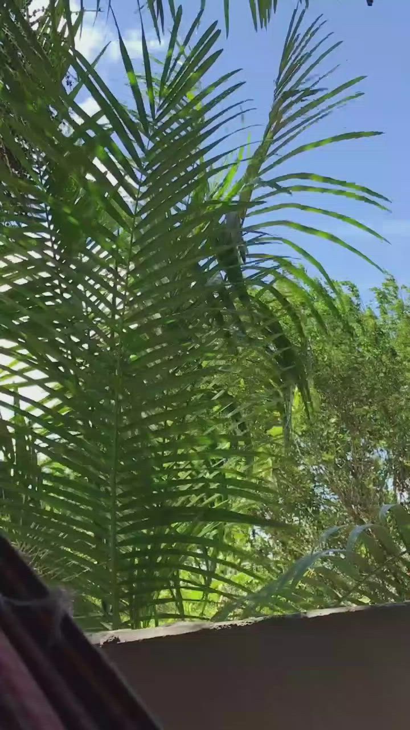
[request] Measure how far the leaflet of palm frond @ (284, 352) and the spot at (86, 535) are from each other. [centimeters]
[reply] 108.7 cm
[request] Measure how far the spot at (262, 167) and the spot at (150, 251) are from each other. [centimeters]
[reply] 77.4 cm
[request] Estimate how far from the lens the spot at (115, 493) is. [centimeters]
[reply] 215.3 cm
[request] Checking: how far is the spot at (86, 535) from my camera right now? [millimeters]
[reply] 2153 mm
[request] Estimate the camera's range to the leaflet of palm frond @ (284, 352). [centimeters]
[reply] 296.3 cm
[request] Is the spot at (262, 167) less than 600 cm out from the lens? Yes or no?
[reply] Yes
